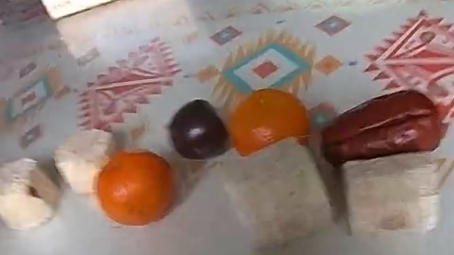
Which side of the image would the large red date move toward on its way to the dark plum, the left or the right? Left
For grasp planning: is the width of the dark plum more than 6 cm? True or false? False
